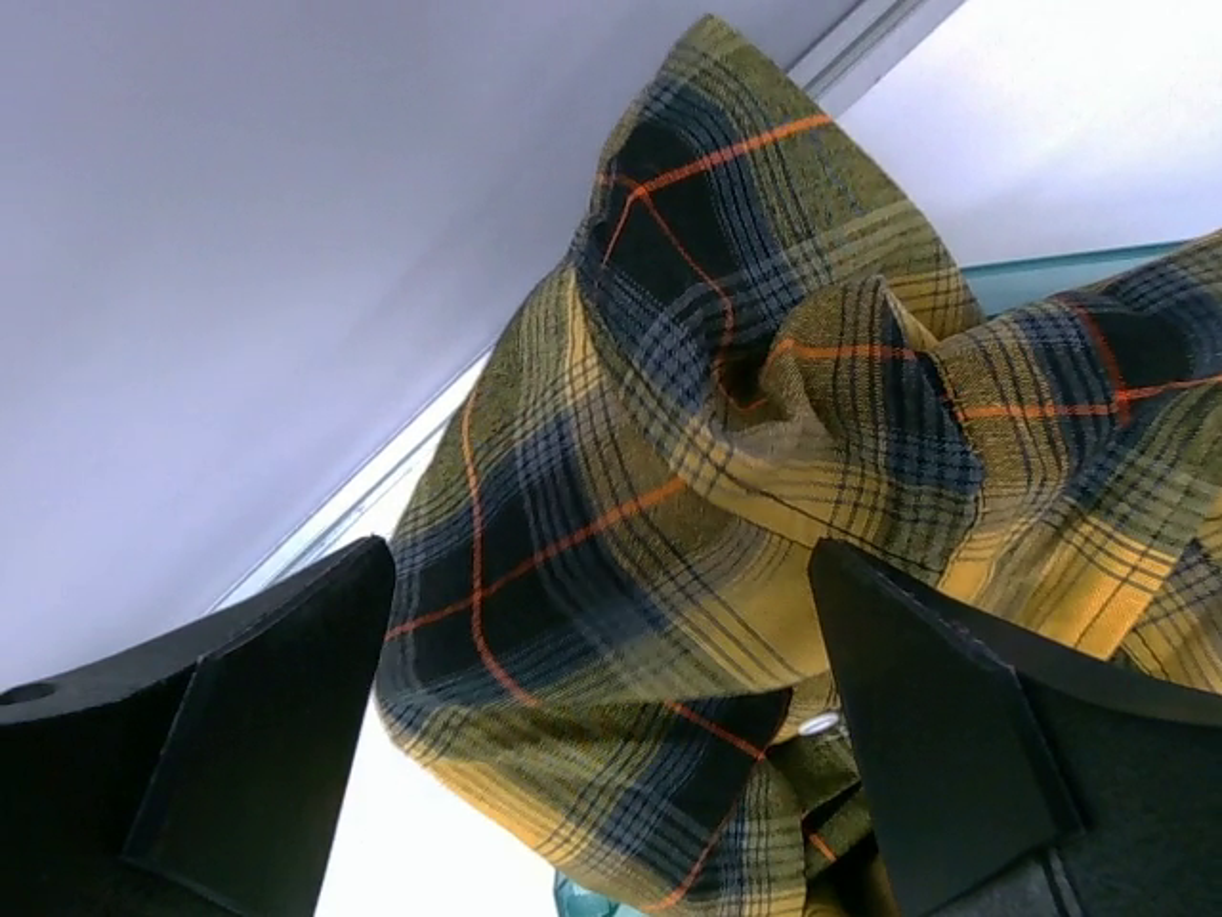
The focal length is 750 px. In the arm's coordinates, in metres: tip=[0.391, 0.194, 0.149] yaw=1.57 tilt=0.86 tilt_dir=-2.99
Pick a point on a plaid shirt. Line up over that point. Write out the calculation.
Plaid shirt: pixel (726, 478)
Spot straight below the gripper: (604, 561)
Gap right in the image ≈ 0.024 m
Gap up in the image ≈ 0.017 m
Image right, in the arm's axes = (cos(yaw), sin(yaw)) = (cos(1.57), sin(1.57)) = (0.001, 1.000)
Image up, in the arm's axes = (-sin(yaw), cos(yaw)) = (-1.000, 0.001)
Move = gap right · image right + gap up · image up = 0.024 · (0.001, 1.000) + 0.017 · (-1.000, 0.001) = (-0.017, 0.024) m
New position = tip + move = (0.391, 0.194) + (-0.017, 0.024) = (0.374, 0.218) m
Length of the move = √((-0.017)² + 0.024²) = 0.029 m
Lined up to begin with (within 0.02 m)? 0.029 ≥ 0.02, so no
